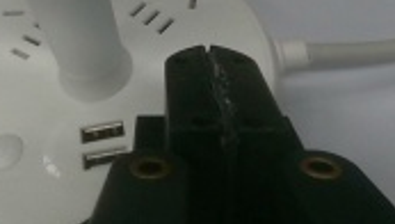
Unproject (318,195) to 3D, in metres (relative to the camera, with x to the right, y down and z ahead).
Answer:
(0.016, 0.011, 0.070)

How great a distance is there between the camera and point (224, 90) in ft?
0.298

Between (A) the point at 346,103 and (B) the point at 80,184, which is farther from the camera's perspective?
(A) the point at 346,103

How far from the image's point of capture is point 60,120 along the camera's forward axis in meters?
0.152

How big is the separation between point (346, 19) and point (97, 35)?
0.379 ft

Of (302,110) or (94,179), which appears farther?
(302,110)

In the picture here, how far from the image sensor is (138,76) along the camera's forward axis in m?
0.159

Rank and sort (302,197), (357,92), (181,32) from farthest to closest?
(357,92)
(181,32)
(302,197)

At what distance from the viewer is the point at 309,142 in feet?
0.591

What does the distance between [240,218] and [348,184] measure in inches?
0.72

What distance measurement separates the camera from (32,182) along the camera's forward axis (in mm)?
144

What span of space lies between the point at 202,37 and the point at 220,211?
9.4cm

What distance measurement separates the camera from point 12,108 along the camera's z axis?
15.5 centimetres

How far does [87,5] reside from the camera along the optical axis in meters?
0.125

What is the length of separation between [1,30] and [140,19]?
0.164 feet

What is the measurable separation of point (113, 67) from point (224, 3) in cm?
5.0

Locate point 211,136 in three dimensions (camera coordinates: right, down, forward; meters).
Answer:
(0.002, 0.004, 0.078)

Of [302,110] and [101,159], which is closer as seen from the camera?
[101,159]

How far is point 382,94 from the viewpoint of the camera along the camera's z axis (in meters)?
0.189

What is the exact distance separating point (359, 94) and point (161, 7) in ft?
0.263

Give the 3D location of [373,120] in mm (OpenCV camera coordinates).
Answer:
(62, 2, 184)

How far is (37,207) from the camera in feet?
0.460

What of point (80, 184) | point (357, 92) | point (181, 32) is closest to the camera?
point (80, 184)
